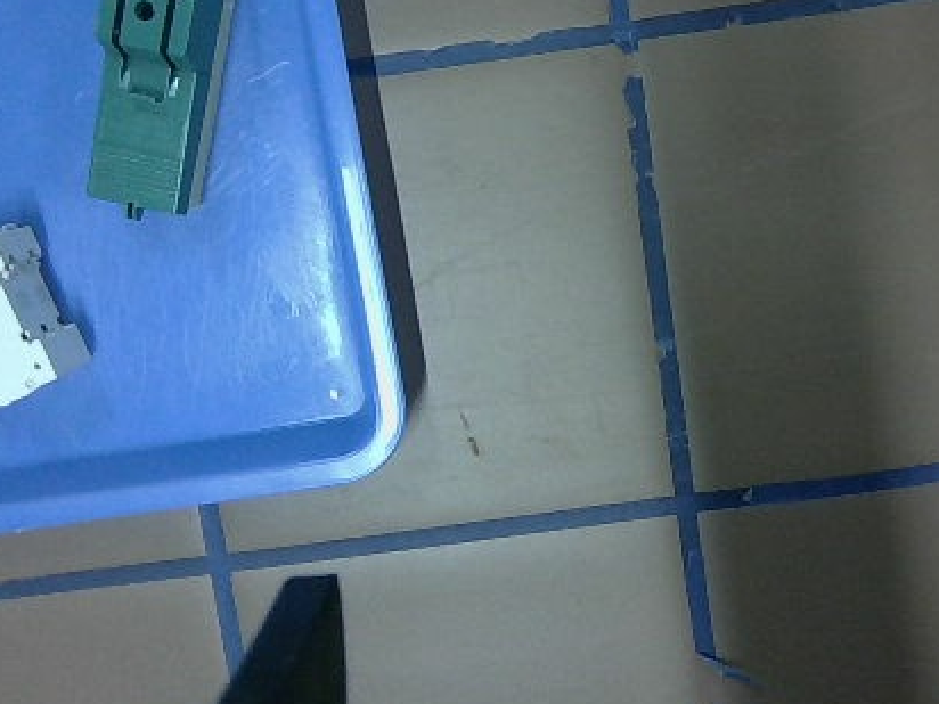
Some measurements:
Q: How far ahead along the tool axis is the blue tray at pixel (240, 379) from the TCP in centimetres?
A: Roughly 36.2 cm
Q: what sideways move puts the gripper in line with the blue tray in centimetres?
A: 17.9 cm to the left
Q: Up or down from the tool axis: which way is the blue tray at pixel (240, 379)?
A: Down
